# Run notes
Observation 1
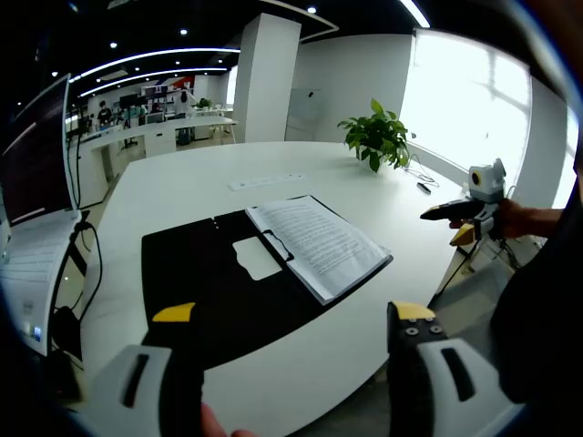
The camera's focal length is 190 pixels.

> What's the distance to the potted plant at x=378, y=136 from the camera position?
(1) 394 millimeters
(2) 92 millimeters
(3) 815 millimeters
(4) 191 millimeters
3
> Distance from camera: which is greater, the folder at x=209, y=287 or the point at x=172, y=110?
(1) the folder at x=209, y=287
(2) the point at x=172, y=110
2
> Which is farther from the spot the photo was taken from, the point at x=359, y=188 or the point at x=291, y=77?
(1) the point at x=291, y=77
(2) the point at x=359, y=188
1
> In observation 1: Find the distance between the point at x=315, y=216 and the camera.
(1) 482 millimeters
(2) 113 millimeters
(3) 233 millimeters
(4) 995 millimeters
1
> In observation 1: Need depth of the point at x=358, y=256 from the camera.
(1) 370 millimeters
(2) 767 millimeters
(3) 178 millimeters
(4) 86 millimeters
1
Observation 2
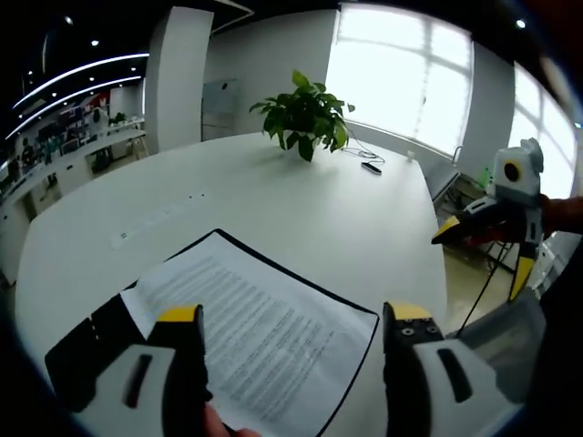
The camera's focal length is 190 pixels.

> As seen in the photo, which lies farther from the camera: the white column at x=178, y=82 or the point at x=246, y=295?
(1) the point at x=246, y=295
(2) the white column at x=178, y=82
2
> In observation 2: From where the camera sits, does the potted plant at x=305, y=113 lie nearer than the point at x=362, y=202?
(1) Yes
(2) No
2
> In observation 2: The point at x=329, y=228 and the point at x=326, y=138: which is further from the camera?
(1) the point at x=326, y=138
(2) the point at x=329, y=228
1
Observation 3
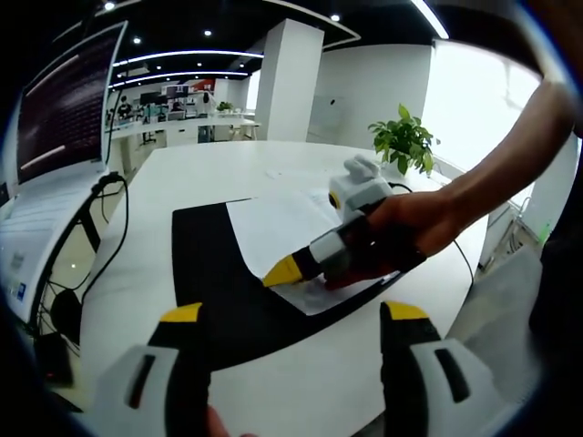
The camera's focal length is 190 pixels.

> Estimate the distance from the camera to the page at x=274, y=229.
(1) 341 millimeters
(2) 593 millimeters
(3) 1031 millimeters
1
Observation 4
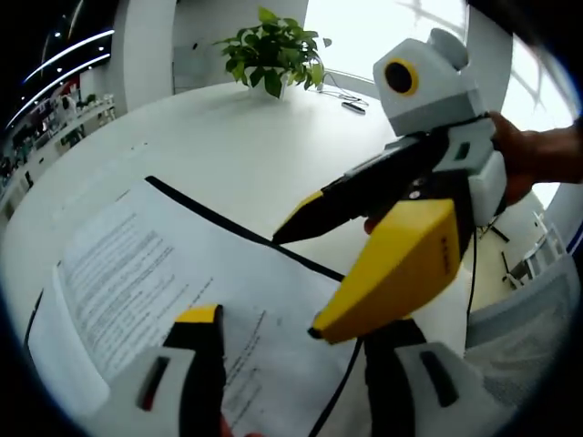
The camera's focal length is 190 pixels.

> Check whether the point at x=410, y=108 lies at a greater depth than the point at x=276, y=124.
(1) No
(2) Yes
1
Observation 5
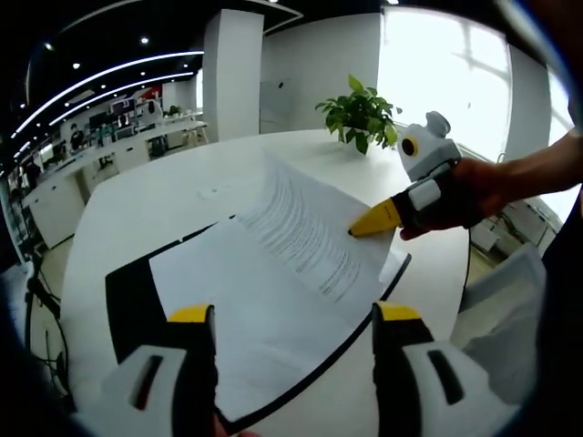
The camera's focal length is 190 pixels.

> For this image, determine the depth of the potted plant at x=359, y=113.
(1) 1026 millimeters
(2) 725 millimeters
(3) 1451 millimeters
2
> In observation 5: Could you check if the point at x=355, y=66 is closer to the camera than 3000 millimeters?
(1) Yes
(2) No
1
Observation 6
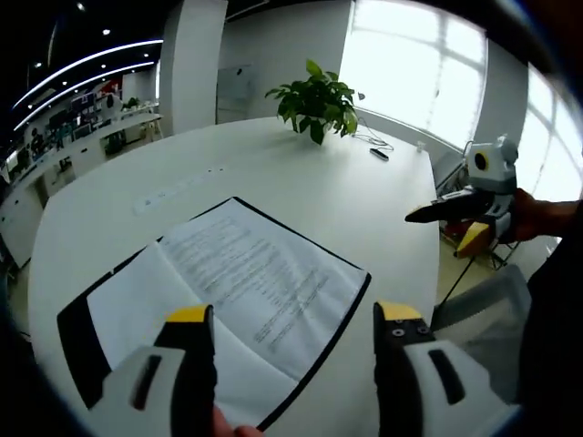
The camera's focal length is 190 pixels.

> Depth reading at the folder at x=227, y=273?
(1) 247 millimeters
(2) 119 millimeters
1
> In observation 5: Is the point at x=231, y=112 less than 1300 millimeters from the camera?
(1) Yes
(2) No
2
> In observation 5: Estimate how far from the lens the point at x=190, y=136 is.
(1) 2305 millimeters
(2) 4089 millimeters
2
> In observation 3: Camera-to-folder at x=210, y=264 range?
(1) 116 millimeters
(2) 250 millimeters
2
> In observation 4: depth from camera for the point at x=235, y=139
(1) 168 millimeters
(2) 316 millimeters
2
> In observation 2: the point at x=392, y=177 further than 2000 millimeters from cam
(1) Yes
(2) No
2
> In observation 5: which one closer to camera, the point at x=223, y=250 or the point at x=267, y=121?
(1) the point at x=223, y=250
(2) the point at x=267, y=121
1
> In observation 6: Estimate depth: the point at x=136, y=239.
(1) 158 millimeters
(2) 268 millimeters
2
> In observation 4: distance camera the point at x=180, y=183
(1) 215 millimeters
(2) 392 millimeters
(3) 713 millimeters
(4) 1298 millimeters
1
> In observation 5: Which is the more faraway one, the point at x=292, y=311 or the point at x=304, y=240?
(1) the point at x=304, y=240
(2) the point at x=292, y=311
1
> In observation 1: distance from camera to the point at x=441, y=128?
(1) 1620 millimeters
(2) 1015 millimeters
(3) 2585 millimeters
1
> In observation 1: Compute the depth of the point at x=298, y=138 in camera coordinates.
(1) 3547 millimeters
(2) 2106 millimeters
1
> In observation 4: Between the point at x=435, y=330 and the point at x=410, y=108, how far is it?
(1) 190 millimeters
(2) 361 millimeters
1
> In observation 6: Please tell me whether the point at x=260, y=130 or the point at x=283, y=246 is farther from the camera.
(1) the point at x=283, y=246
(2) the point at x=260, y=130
2
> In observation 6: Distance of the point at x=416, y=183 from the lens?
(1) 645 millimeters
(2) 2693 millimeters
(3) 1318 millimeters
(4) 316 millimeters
1
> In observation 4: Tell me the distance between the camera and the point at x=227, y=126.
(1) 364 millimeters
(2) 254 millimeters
1
